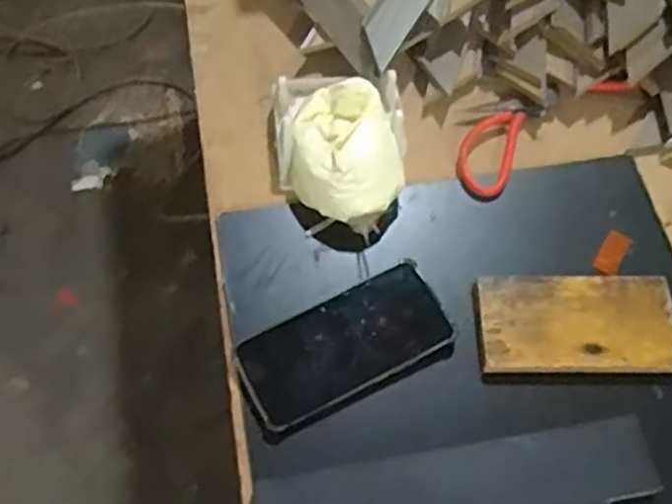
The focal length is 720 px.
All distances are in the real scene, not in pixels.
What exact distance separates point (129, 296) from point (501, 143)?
96.3 centimetres

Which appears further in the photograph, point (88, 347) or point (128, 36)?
point (128, 36)

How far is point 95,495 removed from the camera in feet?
4.294

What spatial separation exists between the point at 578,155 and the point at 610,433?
0.848ft

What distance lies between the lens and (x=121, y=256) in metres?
1.436

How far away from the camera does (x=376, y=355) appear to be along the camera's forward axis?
55.1cm

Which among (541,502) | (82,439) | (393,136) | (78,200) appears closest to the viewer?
(541,502)

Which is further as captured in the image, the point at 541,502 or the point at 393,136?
the point at 393,136

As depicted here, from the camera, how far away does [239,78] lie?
671 mm

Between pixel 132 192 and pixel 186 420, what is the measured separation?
49.3cm

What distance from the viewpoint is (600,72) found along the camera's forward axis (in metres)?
0.654

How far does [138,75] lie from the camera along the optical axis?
166.0 cm

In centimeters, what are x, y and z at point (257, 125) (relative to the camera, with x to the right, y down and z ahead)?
(-7.2, -11.6, 65.0)

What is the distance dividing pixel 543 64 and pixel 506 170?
0.367 feet

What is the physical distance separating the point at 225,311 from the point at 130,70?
123.3cm

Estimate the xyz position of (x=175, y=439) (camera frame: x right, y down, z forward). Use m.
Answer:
(-0.305, 0.356, 1.346)

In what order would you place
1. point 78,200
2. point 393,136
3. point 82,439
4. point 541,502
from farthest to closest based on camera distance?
point 78,200 > point 82,439 > point 393,136 > point 541,502

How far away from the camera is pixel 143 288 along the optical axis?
141.7 centimetres

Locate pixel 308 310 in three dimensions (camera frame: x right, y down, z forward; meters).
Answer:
(-0.021, 0.046, 0.561)

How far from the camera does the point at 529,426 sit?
21.18 inches

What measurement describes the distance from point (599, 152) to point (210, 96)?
361 millimetres

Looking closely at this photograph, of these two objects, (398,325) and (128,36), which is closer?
(398,325)

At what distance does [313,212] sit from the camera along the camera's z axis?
598 mm
